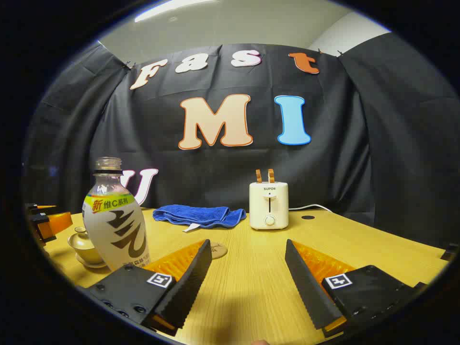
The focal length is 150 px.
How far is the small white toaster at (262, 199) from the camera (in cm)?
53.5
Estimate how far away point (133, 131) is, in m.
0.79
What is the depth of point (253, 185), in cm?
54.3
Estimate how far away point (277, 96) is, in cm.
77.1
